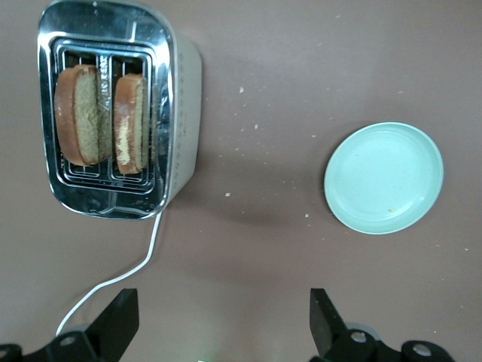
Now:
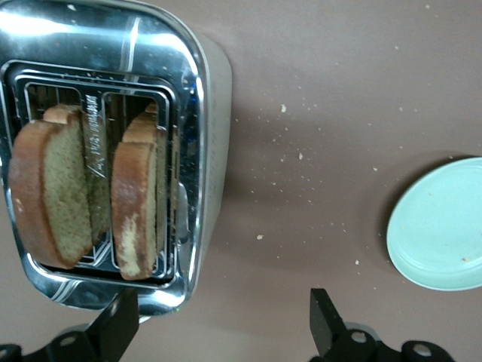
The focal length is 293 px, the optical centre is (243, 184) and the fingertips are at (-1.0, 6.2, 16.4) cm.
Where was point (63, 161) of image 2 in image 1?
[85, 93]
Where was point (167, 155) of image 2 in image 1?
[149, 96]
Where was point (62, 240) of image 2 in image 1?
[81, 143]
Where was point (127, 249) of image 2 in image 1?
[122, 140]
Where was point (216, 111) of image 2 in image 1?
[184, 76]
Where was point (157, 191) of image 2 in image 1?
[143, 118]
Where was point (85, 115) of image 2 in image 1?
[98, 70]
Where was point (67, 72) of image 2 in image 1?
[89, 43]
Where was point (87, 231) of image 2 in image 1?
[96, 148]
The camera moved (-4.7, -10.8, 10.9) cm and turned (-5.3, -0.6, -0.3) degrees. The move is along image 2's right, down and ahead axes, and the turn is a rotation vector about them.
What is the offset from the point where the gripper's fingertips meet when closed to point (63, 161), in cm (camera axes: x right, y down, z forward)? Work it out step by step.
Same point in image 1: (85, 93)
Lens distortion: small
Without the rotation = (85, 93) rotated by (5.3, 0.6, 0.3) degrees = (84, 62)
Disparity in y = 62 − 161 = -99 px
Pixels from centre = 62 − 184 = -122 px
Depth = (focal length × move down − pixels from centre × move ahead) ÷ disparity = (293 × (-10.8) − (-122) × 10.9) ÷ (-99) = (-3164.4 − (-1329.8)) ÷ (-99) = -1834.6 ÷ (-99) = 18.5 cm
Right of the camera = (x − centre x) × depth ÷ focal length = (63 − 243) × 18.5 ÷ 293 = -11.4 cm
Down from the camera = (y − centre y) × depth ÷ focal length = (161 − 184) × 18.5 ÷ 293 = -1.5 cm
Offset = (right, down, depth) − fingertips = (-11.4, -1.5, 18.5) − (-1.0, 6.2, 16.4) = (-10.4, -7.7, 2.1) cm
Between the fingers? no
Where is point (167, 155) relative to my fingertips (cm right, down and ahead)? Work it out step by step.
Same point in image 1: (149, 96)
Lens distortion: small
Without the rotation = (149, 96) rotated by (5.3, 0.6, 0.3) degrees = (150, 65)
Disparity in y = 65 − 155 = -90 px
Pixels from centre = 65 − 184 = -119 px
Depth = (focal length × move down − pixels from centre × move ahead) ÷ disparity = (293 × (-10.8) − (-119) × 10.9) ÷ (-90) = (-3164.4 − (-1297.1)) ÷ (-90) = -1867.3 ÷ (-90) = 20.7 cm
Right of the camera = (x − centre x) × depth ÷ focal length = (167 − 243) × 20.7 ÷ 293 = -5.4 cm
Down from the camera = (y − centre y) × depth ÷ focal length = (155 − 184) × 20.7 ÷ 293 = -2.0 cm
Offset = (right, down, depth) − fingertips = (-5.4, -2.0, 20.7) − (-1.0, 6.2, 16.4) = (-4.4, -8.2, 4.3) cm
Between the fingers? no
